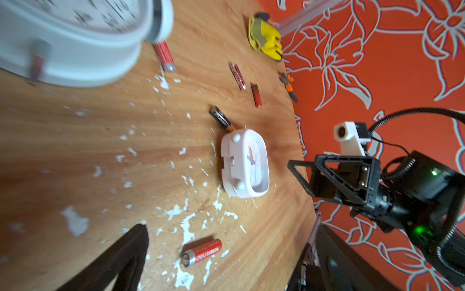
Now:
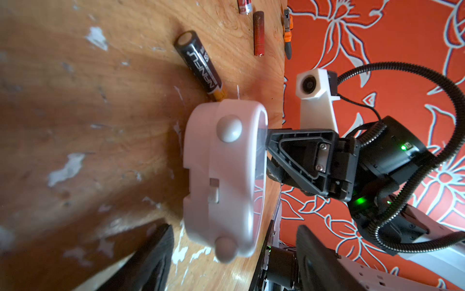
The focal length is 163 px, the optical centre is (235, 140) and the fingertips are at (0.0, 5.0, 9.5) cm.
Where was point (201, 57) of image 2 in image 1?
[220, 114]
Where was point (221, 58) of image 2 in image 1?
[231, 113]
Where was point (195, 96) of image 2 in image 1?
[220, 131]
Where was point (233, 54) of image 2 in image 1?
[239, 110]
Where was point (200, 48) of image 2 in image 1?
[219, 111]
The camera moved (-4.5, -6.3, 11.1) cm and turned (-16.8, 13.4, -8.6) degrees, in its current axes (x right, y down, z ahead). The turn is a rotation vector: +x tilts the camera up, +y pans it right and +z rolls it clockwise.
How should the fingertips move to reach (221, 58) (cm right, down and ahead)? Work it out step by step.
In image 1: (231, 113)
Lens distortion: small
Corrected for the turn = (231, 113) rotated by (16.8, -13.4, 8.6) degrees = (198, 54)
Disparity in x = 198 − 221 = -23 px
Pixels from centre = 198 − 235 = -37 px
Depth = (focal length × move right − pixels from centre × move ahead) ÷ disparity = (163 × (-4.5) − (-37) × 11.1) ÷ (-23) = (-733.5 − (-410.7)) ÷ (-23) = -322.8 ÷ (-23) = 14.0 cm
Right of the camera ≈ -1.2 cm
Down from the camera ≈ -6.6 cm
Offset = (right, down, depth) − fingertips = (-1.2, -6.6, 14.0) − (0.0, 5.0, 9.5) = (-1.2, -11.6, 4.5) cm
Between the fingers? no
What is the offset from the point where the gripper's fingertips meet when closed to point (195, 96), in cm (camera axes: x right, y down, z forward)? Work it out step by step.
In image 1: (220, 131)
Lens distortion: small, but non-square pixels can throw off triangulation
Depth by eye ≈ 11.4 cm
Right of the camera ≈ -2.8 cm
Down from the camera ≈ -2.9 cm
Offset = (right, down, depth) − fingertips = (-2.8, -2.9, 11.4) − (0.0, 5.0, 9.5) = (-2.8, -7.9, 1.9) cm
Between the fingers? no
